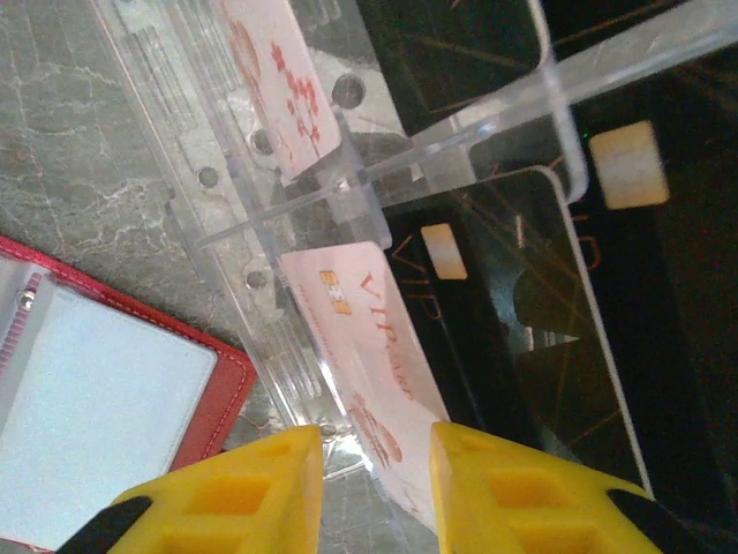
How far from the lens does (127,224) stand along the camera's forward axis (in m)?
0.15

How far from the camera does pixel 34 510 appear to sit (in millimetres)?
163

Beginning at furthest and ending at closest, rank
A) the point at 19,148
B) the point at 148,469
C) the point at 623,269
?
the point at 148,469 → the point at 19,148 → the point at 623,269

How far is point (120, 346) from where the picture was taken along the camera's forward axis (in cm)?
15.3

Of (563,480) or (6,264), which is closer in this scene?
(563,480)

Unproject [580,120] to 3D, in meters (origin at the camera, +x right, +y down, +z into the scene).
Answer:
(0.028, -0.021, 0.061)

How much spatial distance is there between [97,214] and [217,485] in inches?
4.47

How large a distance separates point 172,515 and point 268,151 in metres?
0.11

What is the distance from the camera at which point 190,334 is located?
15.6 cm

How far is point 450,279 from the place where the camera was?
0.09 metres

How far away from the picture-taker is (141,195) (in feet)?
0.48

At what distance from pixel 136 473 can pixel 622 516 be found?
16.4 cm

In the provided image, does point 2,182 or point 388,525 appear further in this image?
point 388,525

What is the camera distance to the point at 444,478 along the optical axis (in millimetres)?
79

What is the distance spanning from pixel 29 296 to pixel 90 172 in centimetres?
4.7

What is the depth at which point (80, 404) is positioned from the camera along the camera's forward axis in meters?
0.16

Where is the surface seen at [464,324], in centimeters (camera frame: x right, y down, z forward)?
(1.7, 1.0, 8.7)

